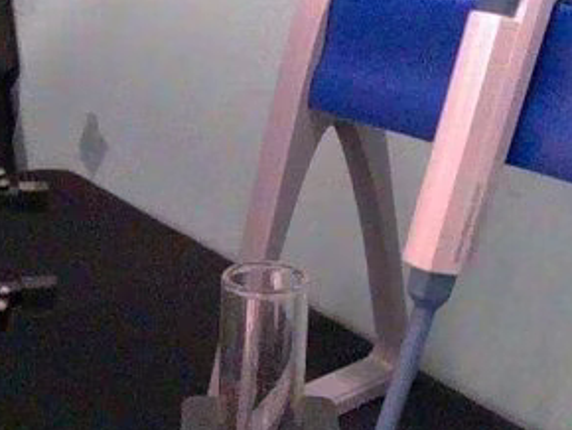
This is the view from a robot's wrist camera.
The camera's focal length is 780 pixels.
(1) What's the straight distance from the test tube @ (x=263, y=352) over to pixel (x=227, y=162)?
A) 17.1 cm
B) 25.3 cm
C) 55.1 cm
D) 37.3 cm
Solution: C
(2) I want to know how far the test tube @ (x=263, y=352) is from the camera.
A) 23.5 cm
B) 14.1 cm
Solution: B
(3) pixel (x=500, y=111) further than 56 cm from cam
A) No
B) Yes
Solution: A
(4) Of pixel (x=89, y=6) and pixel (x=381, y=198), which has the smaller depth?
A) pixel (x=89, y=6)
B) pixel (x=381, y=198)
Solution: B
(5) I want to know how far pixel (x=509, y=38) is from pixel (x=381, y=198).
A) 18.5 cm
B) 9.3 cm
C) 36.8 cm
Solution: A
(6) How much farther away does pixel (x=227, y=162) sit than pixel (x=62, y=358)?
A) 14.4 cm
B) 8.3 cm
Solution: A
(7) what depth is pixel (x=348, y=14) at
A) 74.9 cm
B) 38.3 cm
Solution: B
